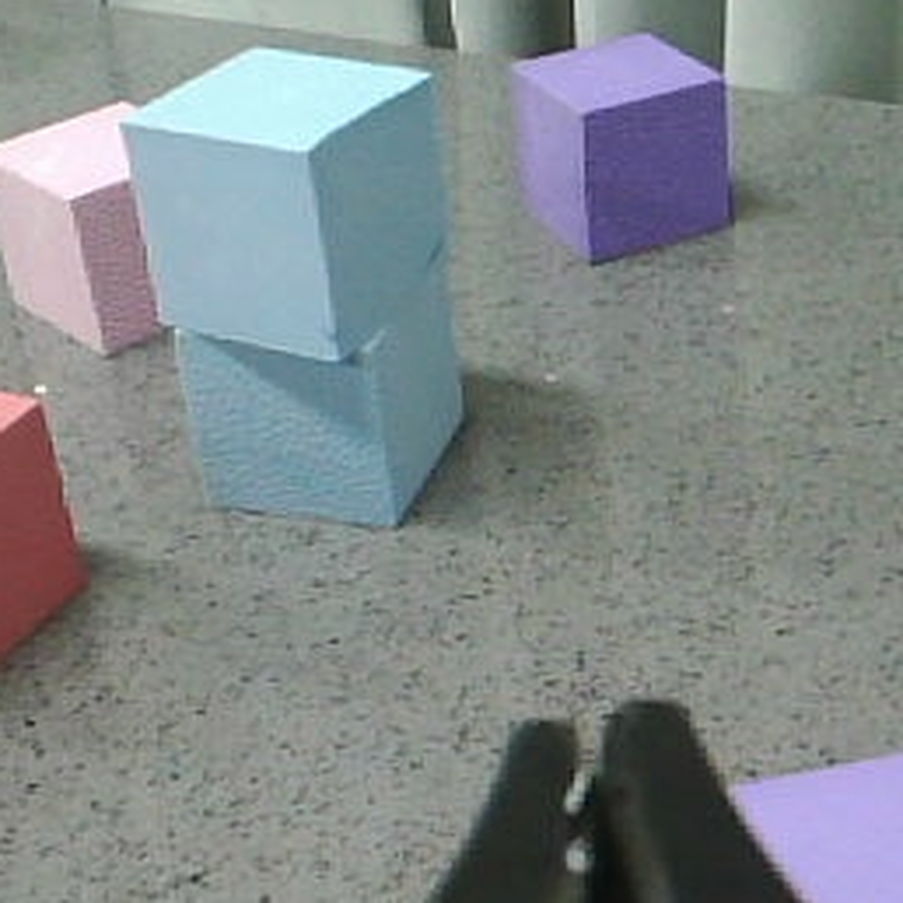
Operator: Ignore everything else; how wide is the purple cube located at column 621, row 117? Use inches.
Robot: Approx. 3.1 inches.
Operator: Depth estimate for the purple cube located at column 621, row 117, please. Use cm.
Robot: Approx. 60.6 centimetres.
